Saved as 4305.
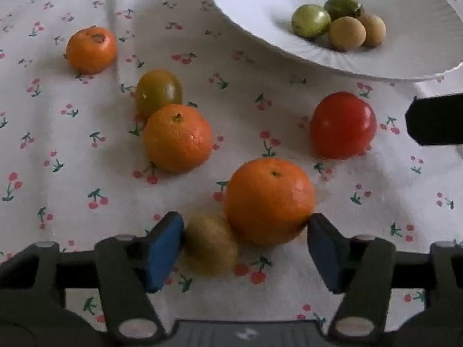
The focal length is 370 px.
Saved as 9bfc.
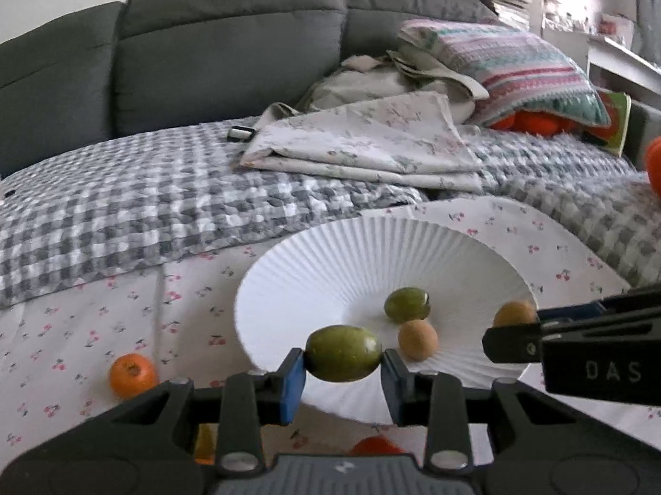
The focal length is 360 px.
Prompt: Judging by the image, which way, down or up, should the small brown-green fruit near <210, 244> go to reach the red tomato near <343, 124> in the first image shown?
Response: up

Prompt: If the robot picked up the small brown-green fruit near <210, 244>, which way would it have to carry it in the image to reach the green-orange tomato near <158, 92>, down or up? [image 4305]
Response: up

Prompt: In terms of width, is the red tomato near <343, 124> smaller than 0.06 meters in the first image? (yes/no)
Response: yes

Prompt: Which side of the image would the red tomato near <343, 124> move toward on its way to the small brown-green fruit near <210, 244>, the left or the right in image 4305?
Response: left

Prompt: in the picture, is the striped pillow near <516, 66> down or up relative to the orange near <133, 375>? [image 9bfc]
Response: up

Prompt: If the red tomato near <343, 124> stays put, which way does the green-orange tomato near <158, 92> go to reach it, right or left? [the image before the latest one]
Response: right

